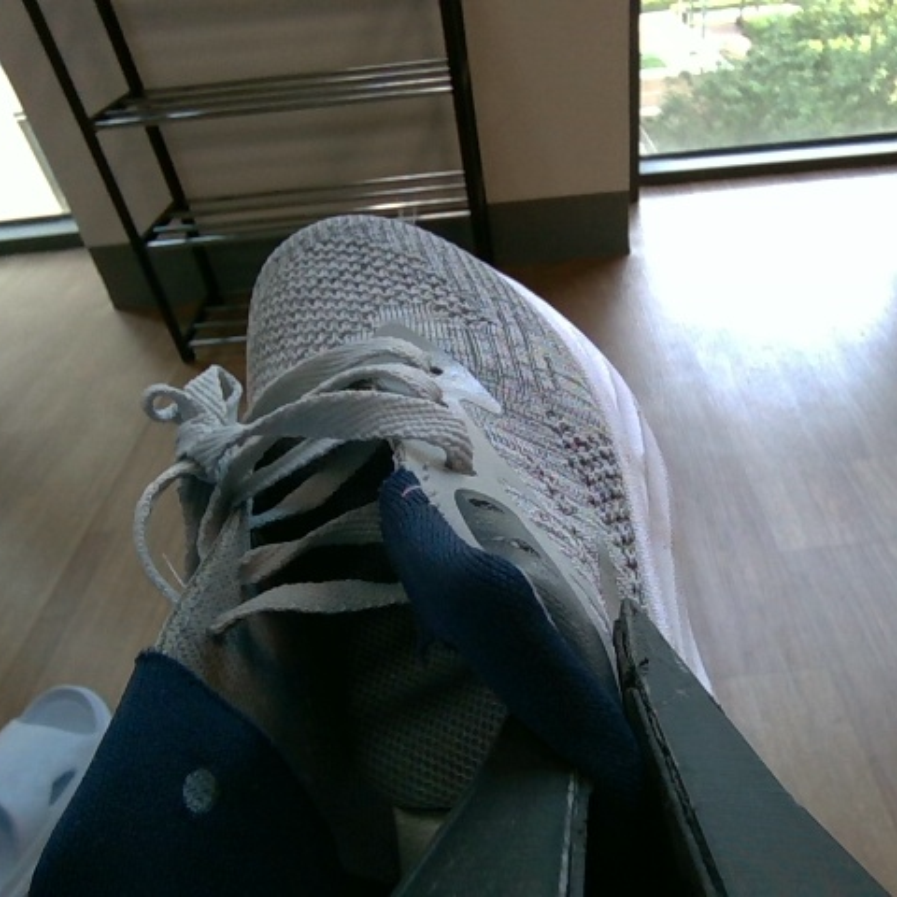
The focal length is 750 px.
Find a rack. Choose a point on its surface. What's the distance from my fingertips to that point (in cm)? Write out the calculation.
Where the fingertips would meet: at (598, 624), depth: about 10.0 cm
Rack: at (193, 223), depth: about 119.6 cm
Ahead = object depth - fingertip depth = 119.6 - 10.0 = 109.6 cm
Right of the fingertips: about -56.8 cm
Down from the fingertips: about -40.1 cm
Straight-line distance = sqrt(ahead^2 + right^2 + down^2) = sqrt(109.6^2 + (-56.8)^2 + (-40.1)^2) = 129.8 cm
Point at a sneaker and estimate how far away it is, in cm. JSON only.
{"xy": [425, 522], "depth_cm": 8.4}
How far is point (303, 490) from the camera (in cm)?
12.5
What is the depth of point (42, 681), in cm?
69.5
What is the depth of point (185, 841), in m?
0.096
